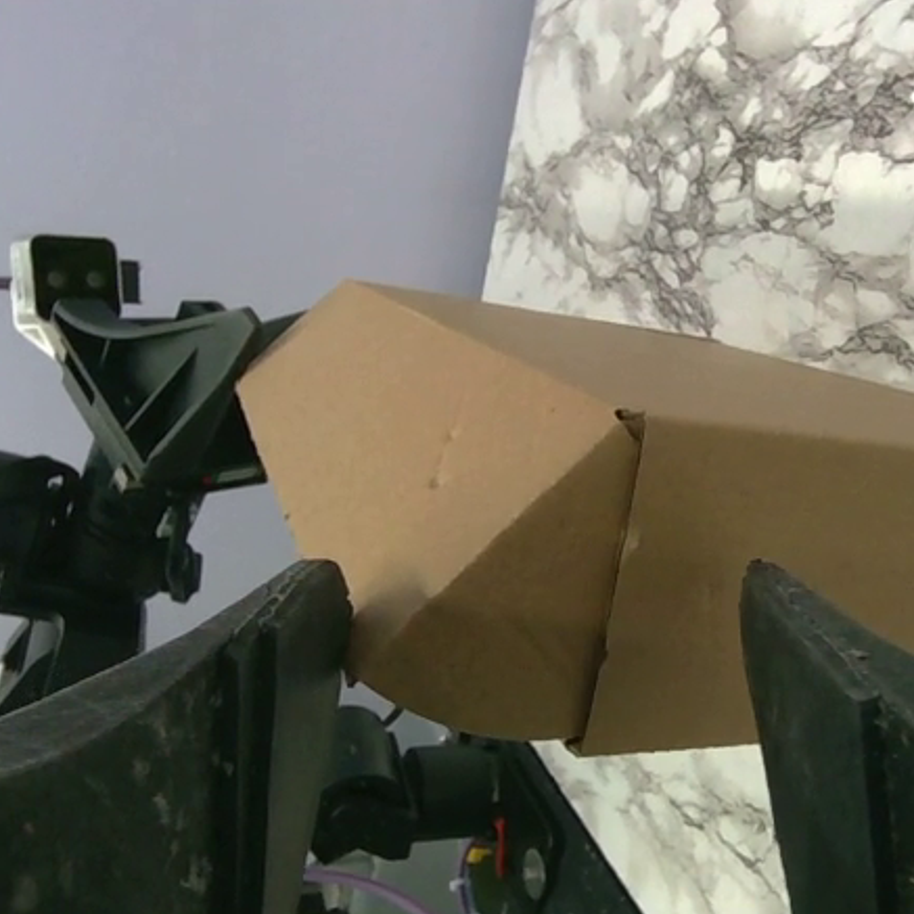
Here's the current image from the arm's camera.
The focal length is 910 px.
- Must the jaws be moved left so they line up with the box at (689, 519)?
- No
